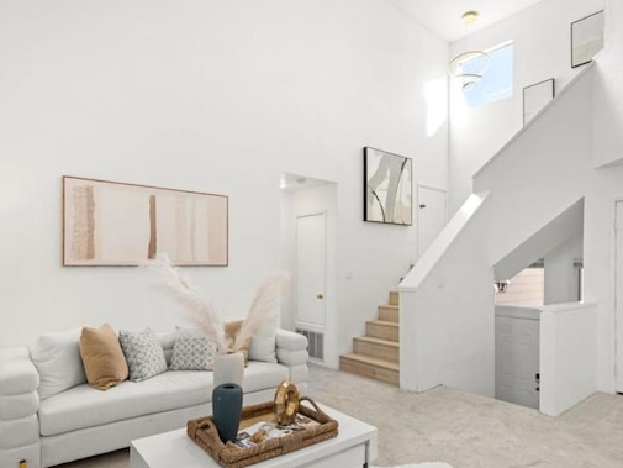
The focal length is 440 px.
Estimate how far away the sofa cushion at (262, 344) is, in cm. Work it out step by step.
Edge pixels: (271, 320), (270, 363)
Physical span ~ 37.3 cm
Apparent span = sqrt((271 - 270)**2 + (363 - 320)**2) = 43 px
Depth = focal length * physical span / apparent span = 440 * 37.3 / 43 = 381.7 cm
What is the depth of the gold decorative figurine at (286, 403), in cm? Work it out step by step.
Edge pixels: (286, 380), (286, 426)
Physical span ~ 23.8 cm
Apparent span = 426 - 380 = 46 px
Depth = focal length * physical span / apparent span = 440 * 23.8 / 46 = 227.7 cm
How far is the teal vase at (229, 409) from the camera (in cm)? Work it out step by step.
Edge pixels: (226, 382), (226, 443)
Physical span ~ 28.3 cm
Apparent span = 443 - 382 = 61 px
Depth = focal length * physical span / apparent span = 440 * 28.3 / 61 = 204.1 cm
